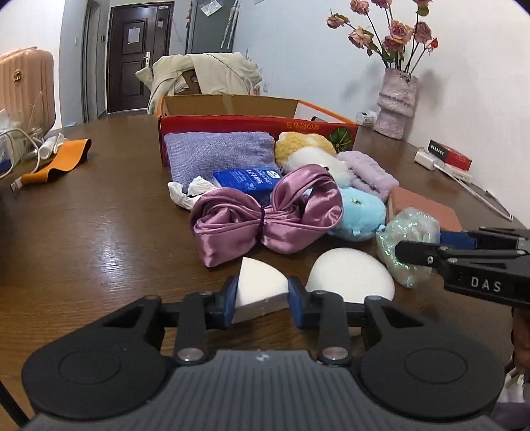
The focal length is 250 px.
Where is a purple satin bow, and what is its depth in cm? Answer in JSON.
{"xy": [265, 212], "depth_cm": 20.1}
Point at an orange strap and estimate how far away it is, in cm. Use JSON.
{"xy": [63, 159], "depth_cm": 29.2}
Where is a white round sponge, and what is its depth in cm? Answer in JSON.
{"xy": [351, 275], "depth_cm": 15.2}
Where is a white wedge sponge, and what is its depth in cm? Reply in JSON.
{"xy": [258, 288], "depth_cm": 15.2}
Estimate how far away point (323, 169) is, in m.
0.19
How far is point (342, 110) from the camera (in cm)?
107.5
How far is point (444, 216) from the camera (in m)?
0.24
